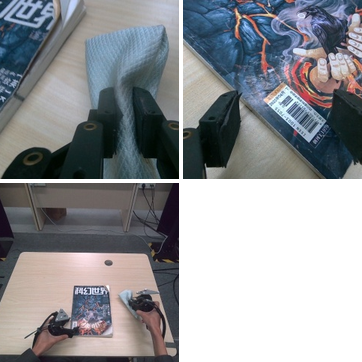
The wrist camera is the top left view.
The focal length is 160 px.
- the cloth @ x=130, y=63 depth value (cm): 9
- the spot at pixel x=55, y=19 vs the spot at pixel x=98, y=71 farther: spot at pixel x=55, y=19
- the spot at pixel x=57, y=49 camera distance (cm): 18
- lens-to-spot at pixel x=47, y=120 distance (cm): 15
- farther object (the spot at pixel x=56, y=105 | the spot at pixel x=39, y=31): spot at pixel x=39, y=31
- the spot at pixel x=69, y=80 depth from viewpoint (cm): 16
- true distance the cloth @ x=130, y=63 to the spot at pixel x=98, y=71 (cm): 3
